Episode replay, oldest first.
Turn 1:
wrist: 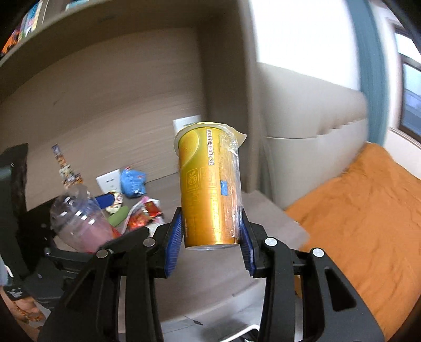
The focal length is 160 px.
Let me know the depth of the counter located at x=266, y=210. 384mm
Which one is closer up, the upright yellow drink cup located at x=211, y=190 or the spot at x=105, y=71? the upright yellow drink cup located at x=211, y=190
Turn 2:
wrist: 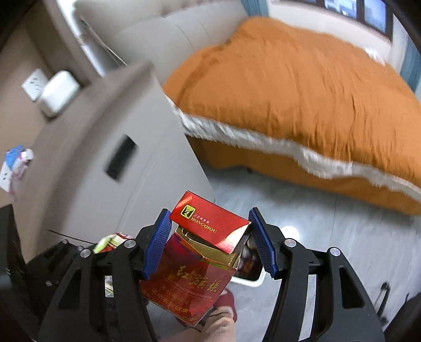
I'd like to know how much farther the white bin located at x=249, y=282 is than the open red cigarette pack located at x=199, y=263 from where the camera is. 339mm
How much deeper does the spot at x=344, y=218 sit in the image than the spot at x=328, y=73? 147mm
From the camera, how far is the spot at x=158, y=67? 480mm
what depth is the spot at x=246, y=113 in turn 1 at 343mm
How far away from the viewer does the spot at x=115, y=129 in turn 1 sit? 408mm
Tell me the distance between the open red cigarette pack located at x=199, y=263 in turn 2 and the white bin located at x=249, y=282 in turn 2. 474mm
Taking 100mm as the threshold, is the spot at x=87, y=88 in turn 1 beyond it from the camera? yes
